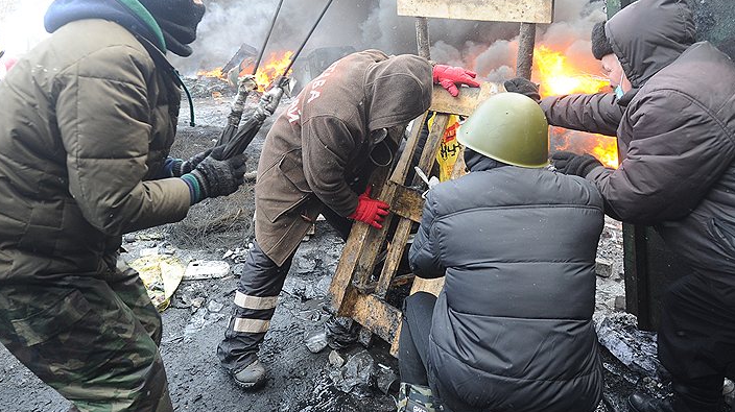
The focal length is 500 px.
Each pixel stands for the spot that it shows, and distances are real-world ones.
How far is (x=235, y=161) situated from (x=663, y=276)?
2581mm

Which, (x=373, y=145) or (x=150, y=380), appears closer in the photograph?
(x=150, y=380)

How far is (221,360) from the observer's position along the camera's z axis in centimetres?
319

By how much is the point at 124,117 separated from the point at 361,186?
1.83 m

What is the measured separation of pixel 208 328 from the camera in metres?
3.76

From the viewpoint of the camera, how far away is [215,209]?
18.3 feet

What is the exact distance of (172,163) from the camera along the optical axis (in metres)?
2.71

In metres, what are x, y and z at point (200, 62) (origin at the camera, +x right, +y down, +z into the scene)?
(-5.68, -4.90, 16.61)

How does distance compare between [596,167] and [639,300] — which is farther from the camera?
[639,300]

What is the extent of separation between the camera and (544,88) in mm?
7166

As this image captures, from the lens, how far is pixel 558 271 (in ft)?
6.17

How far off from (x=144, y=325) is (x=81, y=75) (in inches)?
49.1

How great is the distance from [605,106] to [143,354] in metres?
2.62

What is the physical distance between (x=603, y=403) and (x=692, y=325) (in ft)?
2.23

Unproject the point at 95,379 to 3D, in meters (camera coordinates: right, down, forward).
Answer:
(-1.05, 0.67, 1.94)

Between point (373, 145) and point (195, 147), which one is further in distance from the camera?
point (195, 147)

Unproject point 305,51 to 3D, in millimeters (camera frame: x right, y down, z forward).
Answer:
(-1897, -4680, 14904)

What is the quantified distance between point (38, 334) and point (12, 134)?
2.43 feet

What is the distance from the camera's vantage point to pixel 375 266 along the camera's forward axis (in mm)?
3606

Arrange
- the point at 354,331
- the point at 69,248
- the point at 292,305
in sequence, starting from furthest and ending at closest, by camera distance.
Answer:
the point at 292,305
the point at 354,331
the point at 69,248

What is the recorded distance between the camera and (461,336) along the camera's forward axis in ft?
6.43

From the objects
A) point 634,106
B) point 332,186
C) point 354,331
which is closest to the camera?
point 634,106

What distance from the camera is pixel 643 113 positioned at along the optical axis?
7.02 ft
